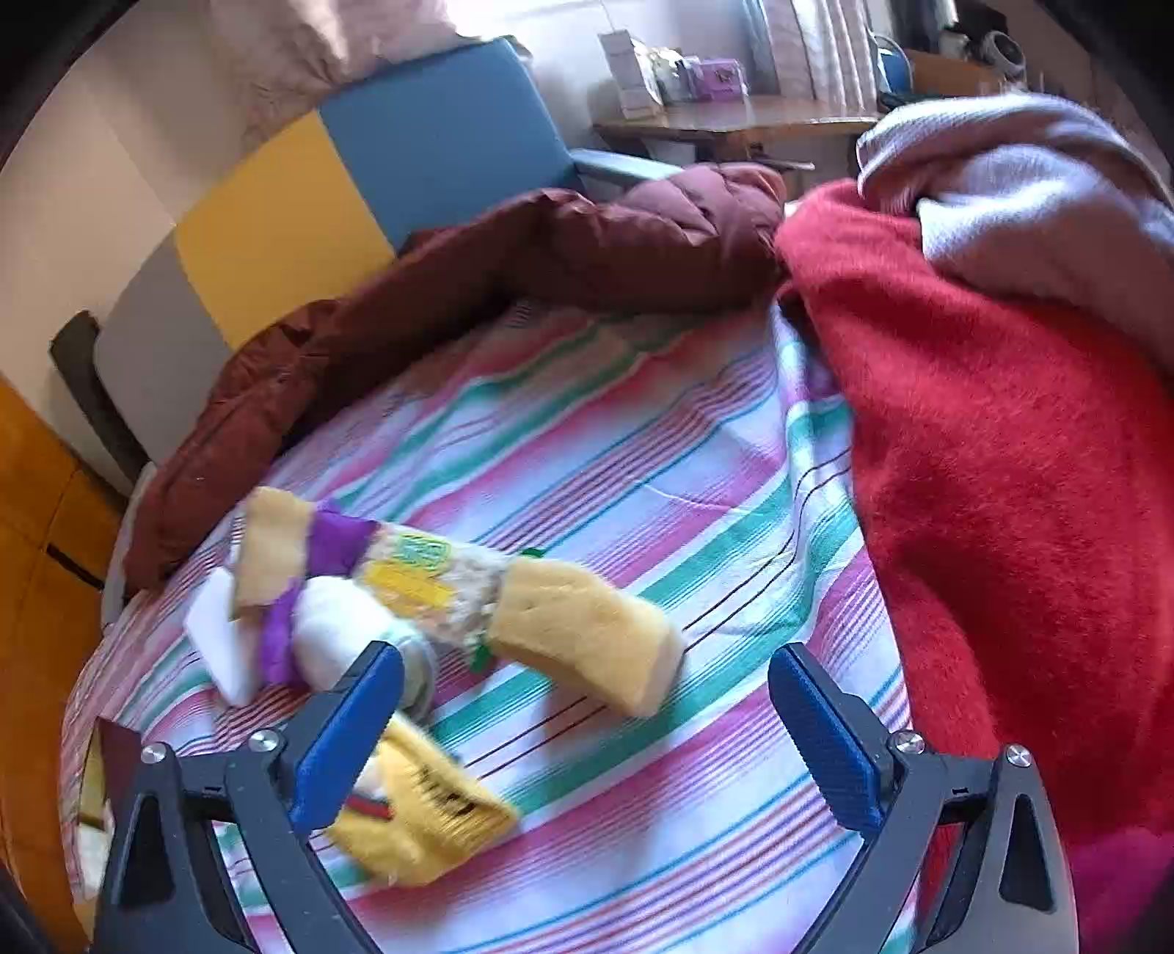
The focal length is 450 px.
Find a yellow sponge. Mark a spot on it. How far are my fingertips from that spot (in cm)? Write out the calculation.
Where the fingertips would meet: pixel (589, 639), depth: about 12.9 cm
Yellow sponge: pixel (601, 641), depth: about 11.8 cm
Forward = object depth - fingertip depth = 11.8 - 12.9 = -1.1 cm
Right of the fingertips: about 0.3 cm
Down from the fingertips: about -0.3 cm
Distance = sqrt(forward^2 + right^2 + down^2) = sqrt((-1.1)^2 + 0.3^2 + (-0.3)^2) = 1.2 cm
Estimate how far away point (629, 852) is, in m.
0.13
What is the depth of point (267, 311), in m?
0.63
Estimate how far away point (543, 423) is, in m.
0.26
